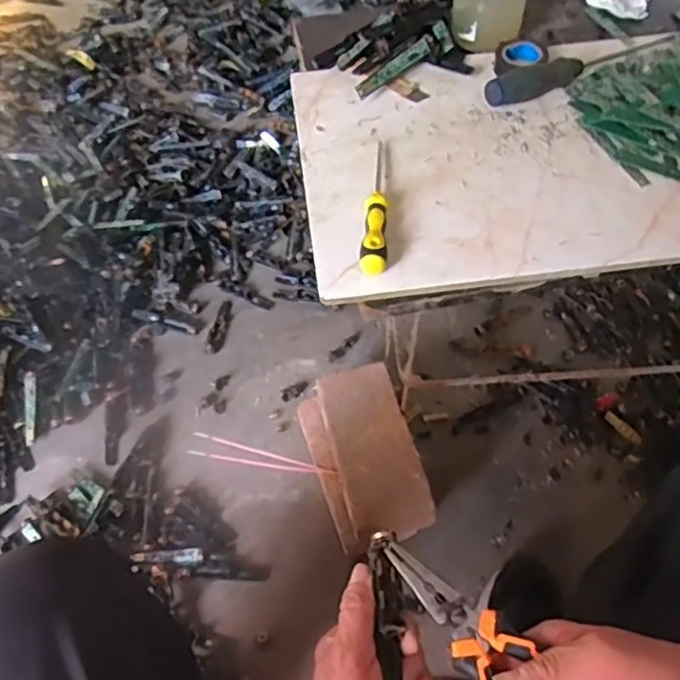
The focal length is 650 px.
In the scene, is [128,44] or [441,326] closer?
[441,326]

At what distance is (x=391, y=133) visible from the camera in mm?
608

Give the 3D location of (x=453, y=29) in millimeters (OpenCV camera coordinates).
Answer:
(120, -328, 682)

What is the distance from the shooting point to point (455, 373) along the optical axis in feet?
3.238

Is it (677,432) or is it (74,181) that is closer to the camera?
(677,432)

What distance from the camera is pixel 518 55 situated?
650 mm

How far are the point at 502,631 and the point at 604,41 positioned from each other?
57.4 centimetres

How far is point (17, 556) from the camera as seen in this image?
373mm

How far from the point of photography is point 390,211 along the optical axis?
548mm

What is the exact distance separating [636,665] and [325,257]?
0.345 metres

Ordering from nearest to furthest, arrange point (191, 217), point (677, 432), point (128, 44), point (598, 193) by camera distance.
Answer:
1. point (598, 193)
2. point (677, 432)
3. point (191, 217)
4. point (128, 44)

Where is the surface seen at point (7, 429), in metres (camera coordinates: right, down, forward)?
(-0.465, 0.125, 0.903)

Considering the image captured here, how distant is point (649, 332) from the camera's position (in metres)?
0.980

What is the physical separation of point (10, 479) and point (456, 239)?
2.282ft

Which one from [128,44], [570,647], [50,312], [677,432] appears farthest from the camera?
[128,44]

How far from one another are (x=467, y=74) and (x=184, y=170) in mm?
644

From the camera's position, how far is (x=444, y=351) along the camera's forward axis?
3.275ft

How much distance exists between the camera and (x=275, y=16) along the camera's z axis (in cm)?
136.2

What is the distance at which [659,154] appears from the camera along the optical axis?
1.893 ft

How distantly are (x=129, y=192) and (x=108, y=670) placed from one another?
87.0 centimetres

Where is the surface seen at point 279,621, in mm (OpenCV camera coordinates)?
(-74, 340, 784)

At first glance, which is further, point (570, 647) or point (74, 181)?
point (74, 181)

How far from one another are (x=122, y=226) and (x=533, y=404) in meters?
0.693
